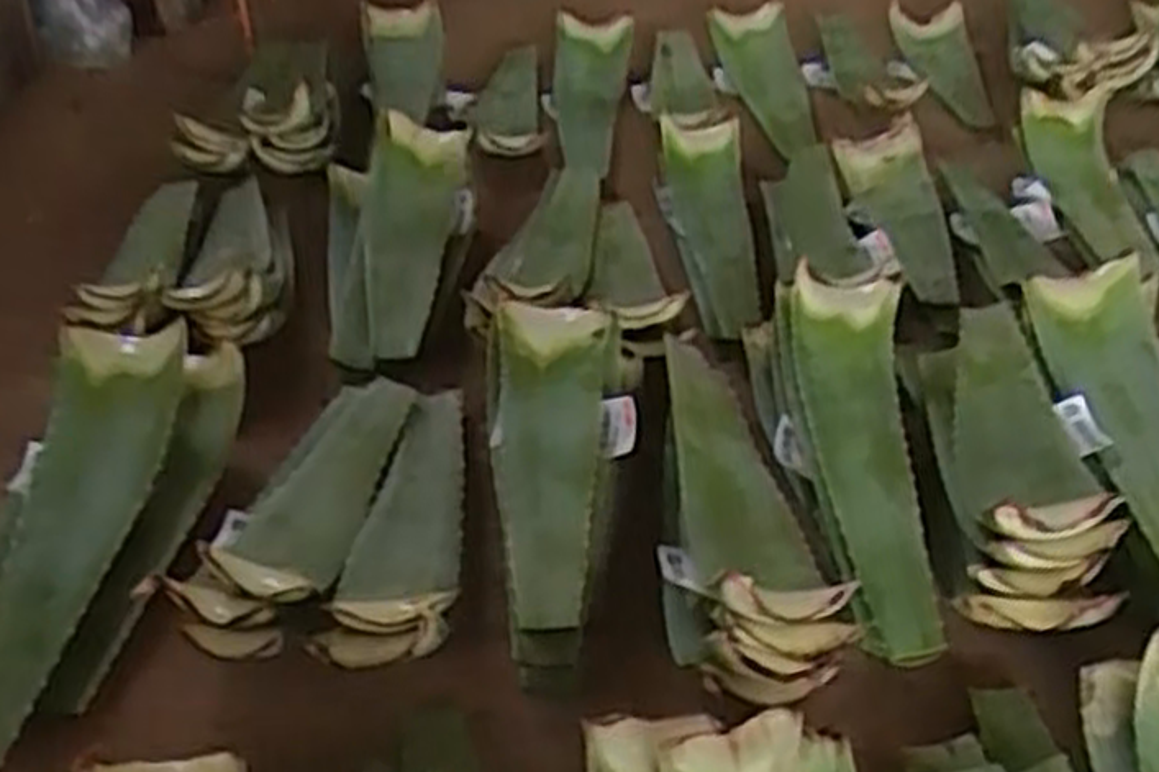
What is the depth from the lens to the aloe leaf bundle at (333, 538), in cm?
116.3
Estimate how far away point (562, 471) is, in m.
1.084
